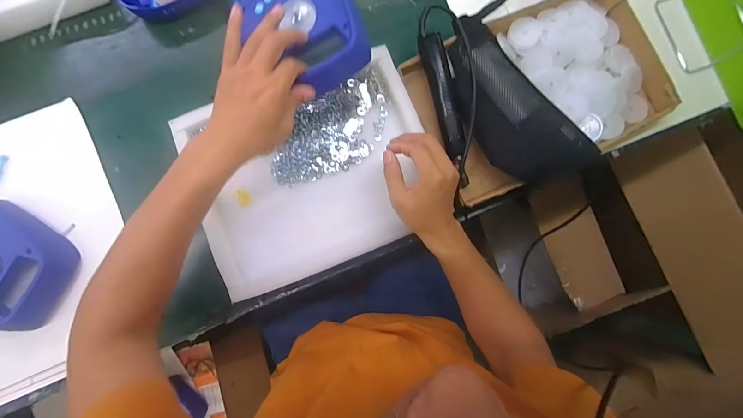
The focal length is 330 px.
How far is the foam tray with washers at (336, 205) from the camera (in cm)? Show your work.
Edge pixels: (203, 223), (424, 129)
Real span: about 37.3 cm
Span in the image = sqrt((424 - 203)^2 + (223 - 129)^2) = 240 px
Depth = focal length * real span / span in the image = 330 * 37.3 / 240 = 51.3 cm
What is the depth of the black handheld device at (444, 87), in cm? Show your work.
Edge pixels: (427, 32), (459, 157)
Real span: about 20.7 cm
Span in the image = sqrt((459 - 427)^2 + (157 - 32)^2) = 129 px
Depth = focal length * real span / span in the image = 330 * 20.7 / 129 = 53.0 cm
